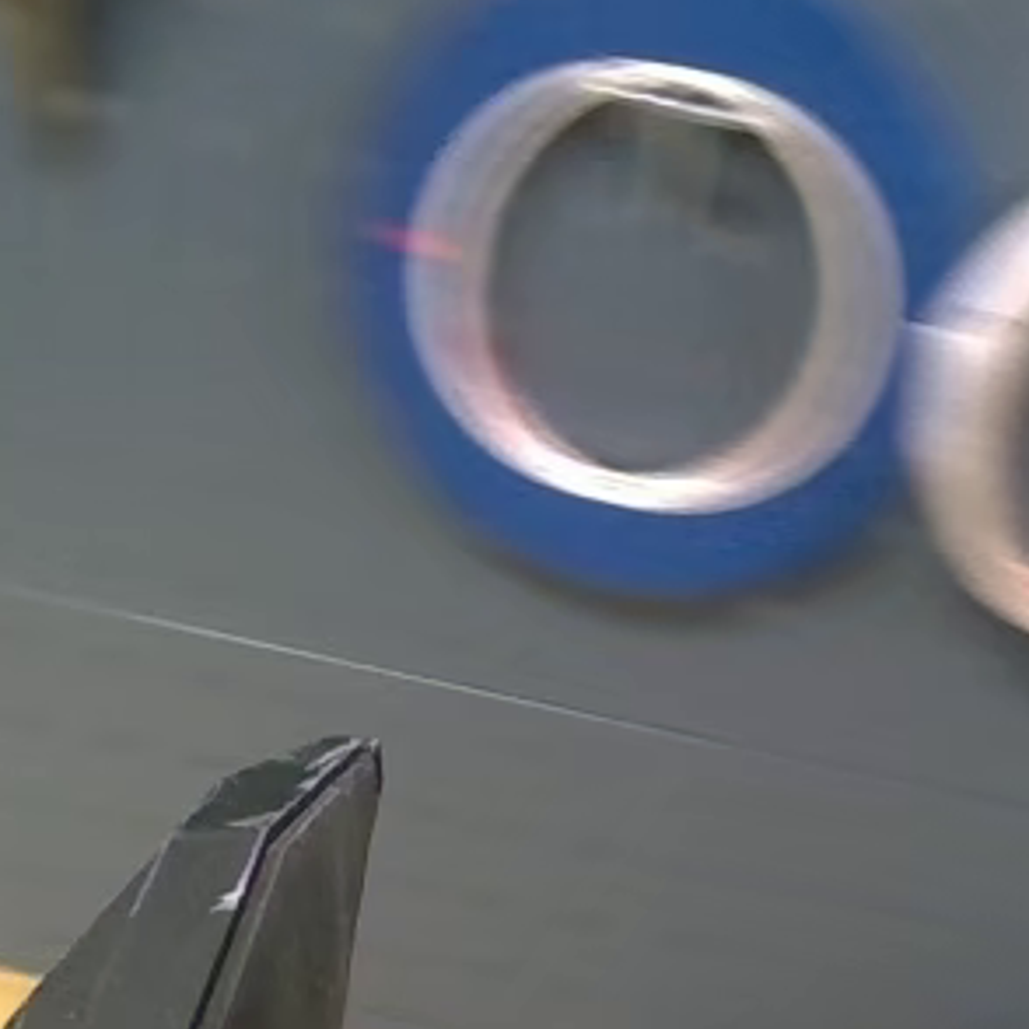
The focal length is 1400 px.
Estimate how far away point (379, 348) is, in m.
0.217
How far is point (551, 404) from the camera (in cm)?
21.6
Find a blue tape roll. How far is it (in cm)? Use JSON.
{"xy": [614, 547], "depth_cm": 22.9}
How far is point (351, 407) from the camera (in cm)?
22.3
